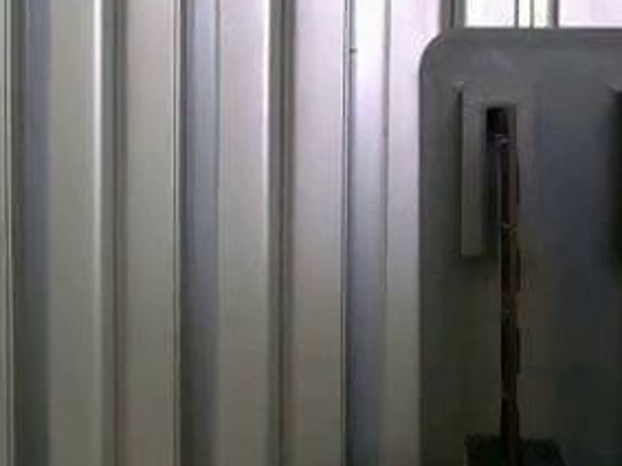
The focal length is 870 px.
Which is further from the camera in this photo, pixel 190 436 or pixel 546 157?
pixel 190 436

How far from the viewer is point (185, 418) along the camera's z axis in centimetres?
21.5

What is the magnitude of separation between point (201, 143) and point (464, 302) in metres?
0.072

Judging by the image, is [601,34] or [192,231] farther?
[192,231]

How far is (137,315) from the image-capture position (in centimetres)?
21.4

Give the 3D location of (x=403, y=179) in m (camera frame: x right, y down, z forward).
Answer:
(0.022, -0.013, 0.201)

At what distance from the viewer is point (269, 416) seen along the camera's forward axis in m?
0.212

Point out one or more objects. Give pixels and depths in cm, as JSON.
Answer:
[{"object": "ram", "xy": [506, 278], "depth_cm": 18.7}, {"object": "grey tray", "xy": [590, 363], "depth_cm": 19.2}, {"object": "table", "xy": [75, 100], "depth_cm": 21.2}]

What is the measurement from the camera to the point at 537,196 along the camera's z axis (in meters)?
0.189

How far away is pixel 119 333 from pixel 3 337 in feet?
0.091

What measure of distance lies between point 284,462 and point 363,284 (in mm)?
47

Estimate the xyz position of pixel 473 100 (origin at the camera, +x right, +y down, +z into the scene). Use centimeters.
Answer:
(3.5, -2.8, 18.1)

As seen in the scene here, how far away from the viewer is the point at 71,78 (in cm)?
21.2

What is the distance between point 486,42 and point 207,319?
92 millimetres

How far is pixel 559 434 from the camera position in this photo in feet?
0.638

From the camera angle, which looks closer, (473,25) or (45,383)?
(473,25)

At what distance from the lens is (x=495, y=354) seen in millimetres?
191

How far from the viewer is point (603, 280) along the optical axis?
0.190 metres
